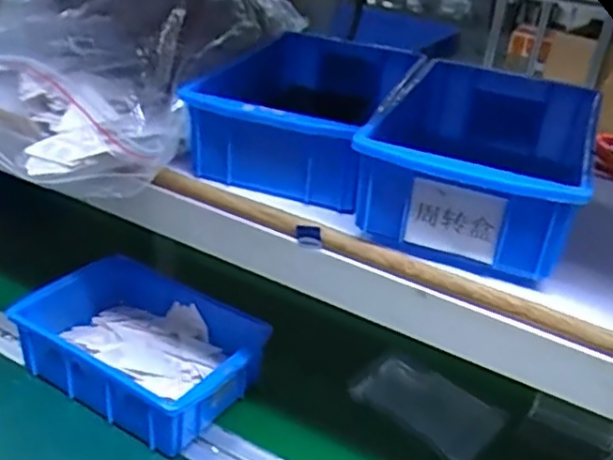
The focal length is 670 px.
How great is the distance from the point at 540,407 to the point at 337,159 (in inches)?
13.59

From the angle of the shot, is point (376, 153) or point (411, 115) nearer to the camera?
point (376, 153)

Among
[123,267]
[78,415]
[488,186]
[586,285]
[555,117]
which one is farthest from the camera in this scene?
[123,267]

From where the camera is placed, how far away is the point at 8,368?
622 millimetres

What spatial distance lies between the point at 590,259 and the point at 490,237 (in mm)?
79

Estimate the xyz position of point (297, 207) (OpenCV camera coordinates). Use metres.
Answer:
(-0.006, -0.015, 0.451)

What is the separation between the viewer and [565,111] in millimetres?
497

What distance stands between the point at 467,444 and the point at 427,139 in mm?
262

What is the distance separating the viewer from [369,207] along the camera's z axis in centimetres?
39.8

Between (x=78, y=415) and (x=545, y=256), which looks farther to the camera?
(x=78, y=415)

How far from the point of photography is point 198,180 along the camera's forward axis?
1.483 feet

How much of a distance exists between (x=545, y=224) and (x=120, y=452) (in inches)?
15.22

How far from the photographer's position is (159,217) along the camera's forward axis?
476mm

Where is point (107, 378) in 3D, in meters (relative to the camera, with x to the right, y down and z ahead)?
(-0.160, 0.120, 0.540)

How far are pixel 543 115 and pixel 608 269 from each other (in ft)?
0.483

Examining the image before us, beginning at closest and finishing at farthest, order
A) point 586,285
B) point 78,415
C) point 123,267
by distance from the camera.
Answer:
point 586,285 < point 78,415 < point 123,267

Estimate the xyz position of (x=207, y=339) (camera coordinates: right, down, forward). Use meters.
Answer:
(-0.094, 0.105, 0.641)

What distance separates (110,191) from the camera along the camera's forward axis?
18.07 inches

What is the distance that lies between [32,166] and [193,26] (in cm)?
15.1

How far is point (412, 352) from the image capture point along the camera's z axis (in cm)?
66.1

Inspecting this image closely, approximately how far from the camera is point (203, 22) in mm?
493

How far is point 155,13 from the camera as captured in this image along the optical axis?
19.41 inches

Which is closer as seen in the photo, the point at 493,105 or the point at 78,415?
the point at 493,105
